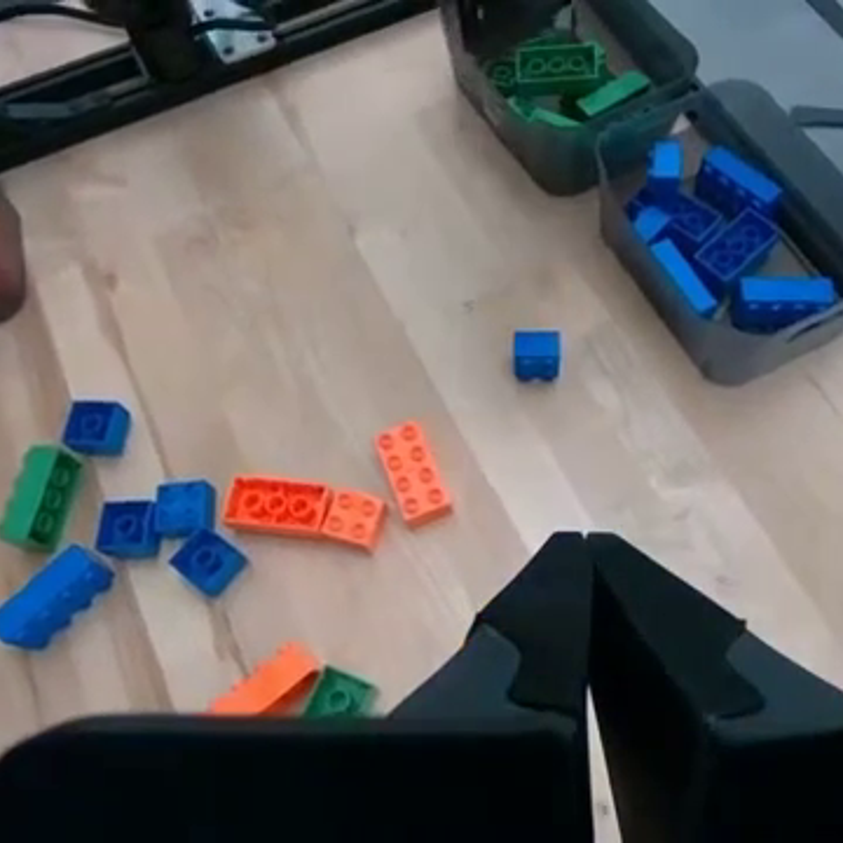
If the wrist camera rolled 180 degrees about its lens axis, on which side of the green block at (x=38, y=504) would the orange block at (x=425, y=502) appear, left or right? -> left
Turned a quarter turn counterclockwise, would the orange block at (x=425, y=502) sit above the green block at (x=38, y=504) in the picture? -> yes
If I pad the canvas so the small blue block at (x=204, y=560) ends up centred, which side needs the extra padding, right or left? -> left
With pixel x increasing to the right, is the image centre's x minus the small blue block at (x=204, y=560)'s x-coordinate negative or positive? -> positive
